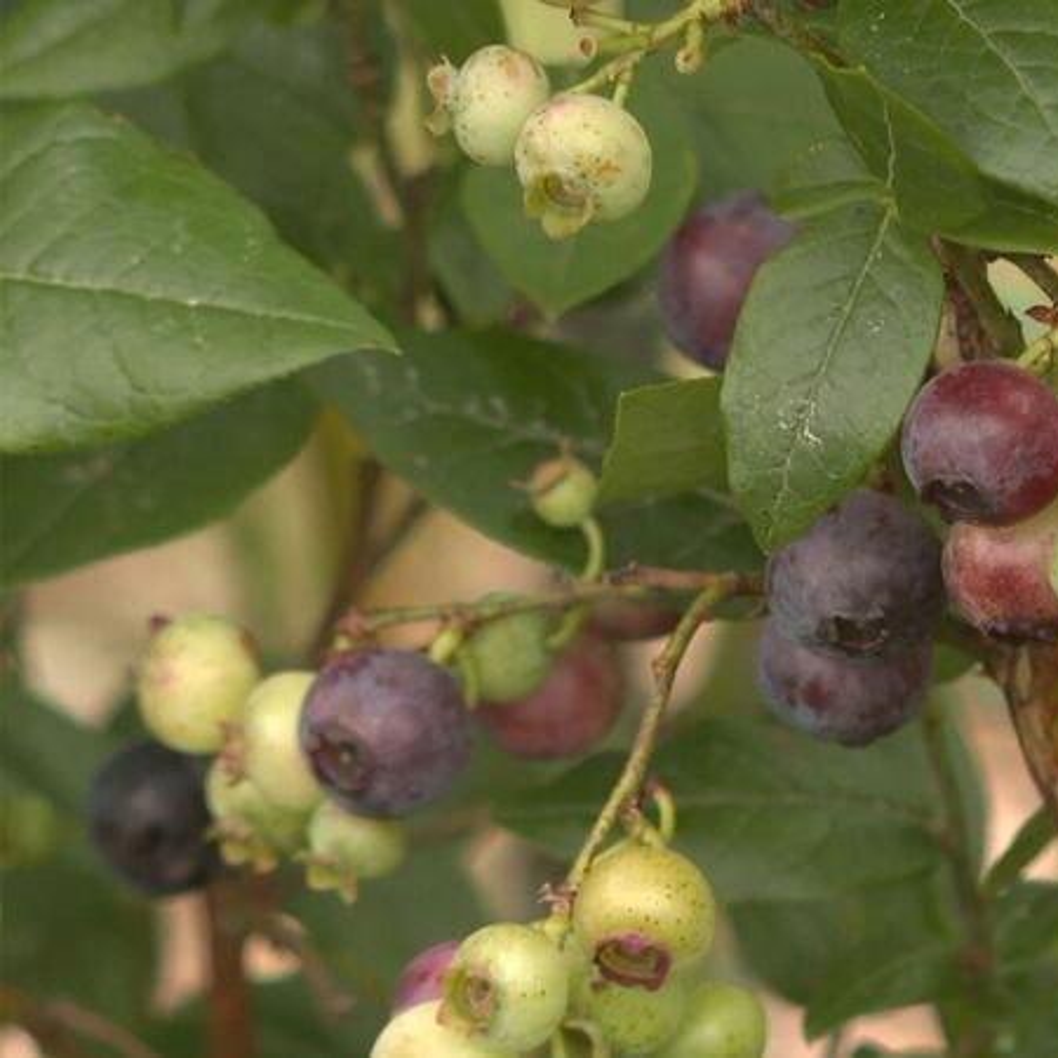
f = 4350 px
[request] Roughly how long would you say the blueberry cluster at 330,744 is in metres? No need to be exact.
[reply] 0.05m
